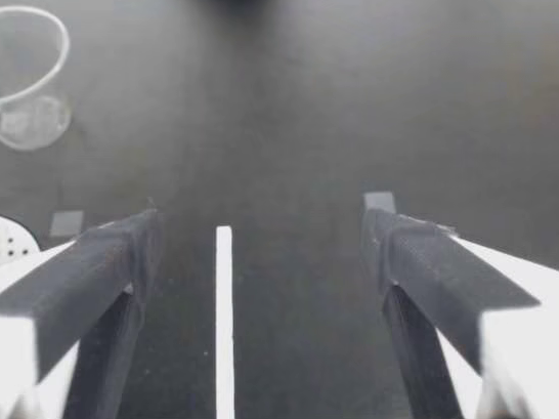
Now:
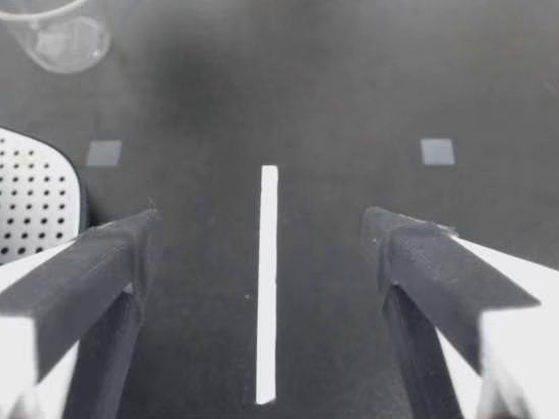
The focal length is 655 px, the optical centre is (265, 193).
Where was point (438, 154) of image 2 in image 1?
[381, 206]
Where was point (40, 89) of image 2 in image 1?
[4, 166]
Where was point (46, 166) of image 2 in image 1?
[10, 240]
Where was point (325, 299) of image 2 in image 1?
[279, 351]
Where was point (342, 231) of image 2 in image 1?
[293, 284]
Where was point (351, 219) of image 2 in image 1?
[302, 273]
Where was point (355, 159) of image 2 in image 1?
[304, 215]
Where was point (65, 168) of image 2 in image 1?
[28, 241]
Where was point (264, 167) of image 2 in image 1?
[218, 227]
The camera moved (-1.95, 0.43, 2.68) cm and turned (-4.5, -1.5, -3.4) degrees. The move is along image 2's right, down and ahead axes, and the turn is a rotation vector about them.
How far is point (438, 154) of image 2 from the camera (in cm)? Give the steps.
In image 1: (381, 206)
Lens distortion: small
Without the rotation = (381, 206) rotated by (4.5, 1.5, 3.4) degrees = (399, 162)
Shift in x = 399 - 438 = -39 px
Pixels from centre = 399 - 265 = 134 px
Depth = (focal length * move right - pixels from centre * move ahead) / shift = (655 * (-1.95) - 134 * 2.68) / (-39) = (-1277.25 - 359.12) / (-39) = -1636.37 / (-39) = 42.0 cm
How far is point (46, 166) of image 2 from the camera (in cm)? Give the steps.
In image 1: (10, 240)
Lens distortion: small
Without the rotation = (10, 240) rotated by (4.5, 1.5, 3.4) degrees = (29, 174)
Shift in x = 29 - 46 = -17 px
Pixels from centre = 29 - 265 = -236 px
Depth = (focal length * move right - pixels from centre * move ahead) / shift = (655 * (-1.95) - (-236) * 2.68) / (-17) = (-1277.25 - (-632.48)) / (-17) = -644.77 / (-17) = 37.9 cm
